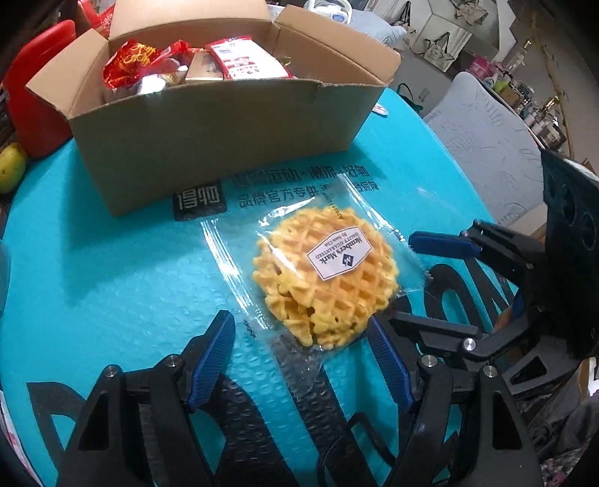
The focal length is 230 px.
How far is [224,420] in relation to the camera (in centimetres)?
9.5

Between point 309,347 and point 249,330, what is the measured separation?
0.037 m

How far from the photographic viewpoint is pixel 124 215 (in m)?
0.126

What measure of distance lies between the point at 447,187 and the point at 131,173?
0.343m

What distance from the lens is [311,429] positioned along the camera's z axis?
0.104 m

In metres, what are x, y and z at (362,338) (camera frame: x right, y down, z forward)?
(0.042, 0.055, 0.138)

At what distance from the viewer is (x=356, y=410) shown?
116mm

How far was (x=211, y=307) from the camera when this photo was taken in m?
0.122

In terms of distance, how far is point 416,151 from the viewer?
0.901ft

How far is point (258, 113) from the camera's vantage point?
117 mm

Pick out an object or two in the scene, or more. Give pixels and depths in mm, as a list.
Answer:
- teal table (112, 270): 110 mm
- open cardboard box (225, 124): 113 mm
- waffle packet (322, 277): 118 mm
- white sticker (339, 253): 126 mm

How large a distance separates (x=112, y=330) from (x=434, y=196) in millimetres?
330

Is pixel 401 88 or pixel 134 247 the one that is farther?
pixel 401 88

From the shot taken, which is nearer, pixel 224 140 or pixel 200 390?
pixel 200 390

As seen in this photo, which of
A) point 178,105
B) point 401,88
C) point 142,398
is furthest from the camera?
point 401,88

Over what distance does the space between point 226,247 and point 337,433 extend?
136 millimetres

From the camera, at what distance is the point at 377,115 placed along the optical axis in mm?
290

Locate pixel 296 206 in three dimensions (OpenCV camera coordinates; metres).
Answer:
(-0.002, -0.036, 0.170)
